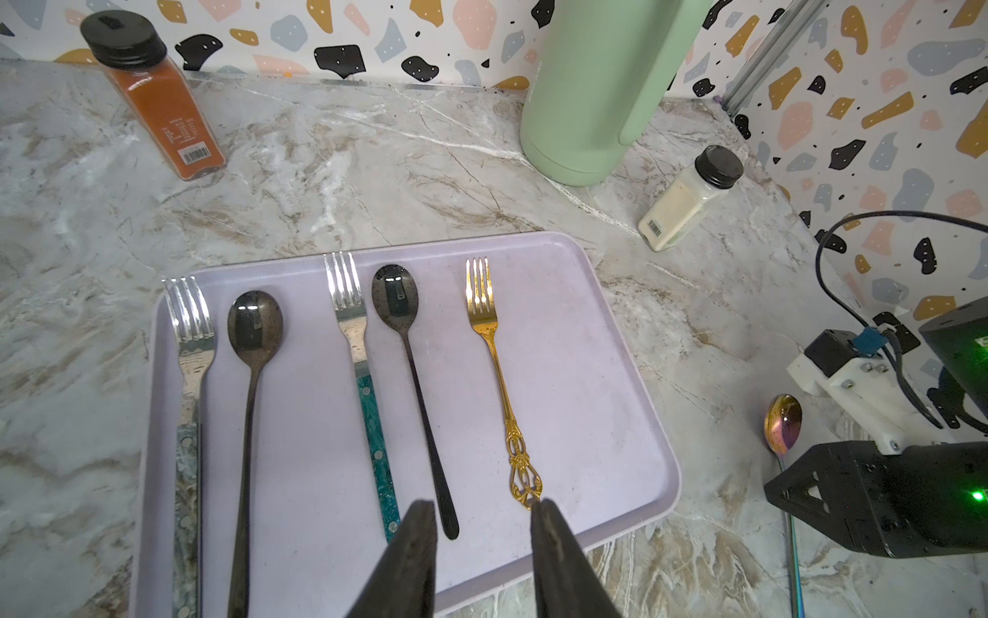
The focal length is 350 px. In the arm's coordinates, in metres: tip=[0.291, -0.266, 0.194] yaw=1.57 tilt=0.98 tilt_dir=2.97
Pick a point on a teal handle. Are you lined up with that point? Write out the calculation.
Teal handle: at (365, 384)
Spot straight below the gripper: (432, 512)
Offset right in the picture ~ -0.058 m
Offset up in the picture ~ 0.082 m
Picture right, in the arm's axes = (cos(yaw), sin(yaw)) = (cos(1.57), sin(1.57)) = (0.001, 1.000)
Picture up, in the arm's axes = (-sin(yaw), cos(yaw)) = (-1.000, 0.001)
Move = offset right * picture right + offset up * picture up = -0.058 * (0.001, 1.000) + 0.082 * (-1.000, 0.001) = (-0.082, -0.058) m
Goal = tip + move = (0.291, -0.266) + (-0.082, -0.058) = (0.209, -0.324) m
Length of the move = sqrt((-0.082)**2 + (-0.058)**2) = 0.100 m
Lined up (within 0.02 m)? 0.100 >= 0.02, so no
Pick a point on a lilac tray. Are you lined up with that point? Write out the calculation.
Lilac tray: at (605, 464)
Spot straight below the gripper: (432, 512)
Offset right in the picture ~ 0.141 m
Offset up in the picture ~ 0.031 m
Picture right, in the arm's axes = (cos(yaw), sin(yaw)) = (cos(1.57), sin(1.57)) = (0.001, 1.000)
Picture up, in the arm's axes = (-sin(yaw), cos(yaw)) = (-1.000, 0.001)
Move = offset right * picture right + offset up * picture up = 0.141 * (0.001, 1.000) + 0.031 * (-1.000, 0.001) = (-0.031, 0.141) m
Goal = tip + move = (0.291, -0.266) + (-0.031, 0.141) = (0.260, -0.125) m
Length of the move = sqrt((-0.031)**2 + 0.141**2) = 0.144 m
Lined up (within 0.02 m)? 0.144 >= 0.02, so no
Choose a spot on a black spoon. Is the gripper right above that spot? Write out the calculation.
Black spoon: at (392, 286)
Spot straight below the gripper: (432, 512)
Offset right in the picture ~ -0.047 m
Offset up in the picture ~ 0.159 m
Picture right, in the arm's axes = (cos(yaw), sin(yaw)) = (cos(1.57), sin(1.57)) = (0.001, 1.000)
Picture up, in the arm's axes = (-sin(yaw), cos(yaw)) = (-1.000, 0.001)
Move = offset right * picture right + offset up * picture up = -0.047 * (0.001, 1.000) + 0.159 * (-1.000, 0.001) = (-0.159, -0.047) m
Goal = tip + move = (0.291, -0.266) + (-0.159, -0.047) = (0.132, -0.313) m
Length of the move = sqrt((-0.159)**2 + (-0.047)**2) = 0.166 m
Lined up (within 0.02 m)? 0.166 >= 0.02, so no
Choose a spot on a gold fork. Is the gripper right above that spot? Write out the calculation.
Gold fork: at (526, 481)
Spot straight below the gripper: (432, 512)
Offset right in the picture ~ 0.071 m
Offset up in the picture ~ 0.019 m
Picture right, in the arm's axes = (cos(yaw), sin(yaw)) = (cos(1.57), sin(1.57)) = (0.001, 1.000)
Picture up, in the arm's axes = (-sin(yaw), cos(yaw)) = (-1.000, 0.001)
Move = offset right * picture right + offset up * picture up = 0.071 * (0.001, 1.000) + 0.019 * (-1.000, 0.001) = (-0.019, 0.071) m
Goal = tip + move = (0.291, -0.266) + (-0.019, 0.071) = (0.272, -0.195) m
Length of the move = sqrt((-0.019)**2 + 0.071**2) = 0.073 m
Lined up (within 0.02 m)? 0.073 >= 0.02, so no
